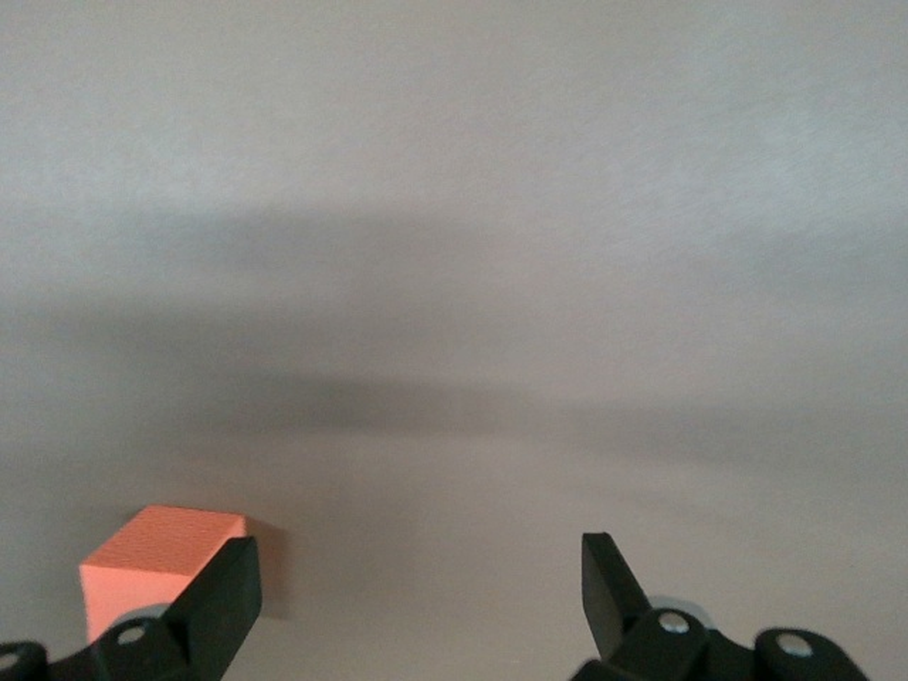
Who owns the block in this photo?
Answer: The photo can't show who owns the block.
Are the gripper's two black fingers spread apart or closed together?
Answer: Spread apart
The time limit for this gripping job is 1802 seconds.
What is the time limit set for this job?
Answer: 1802 seconds
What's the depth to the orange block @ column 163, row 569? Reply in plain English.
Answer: Relative to the camera, the orange block @ column 163, row 569 sits at a depth of 276 mm.
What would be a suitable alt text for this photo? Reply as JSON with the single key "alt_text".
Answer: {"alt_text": "An orange block on a plain grey surface, partly behind the left finger of a black gripper."}
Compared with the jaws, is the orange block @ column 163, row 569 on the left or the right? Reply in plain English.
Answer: Relative to the gripper, the orange block @ column 163, row 569 is on the left.
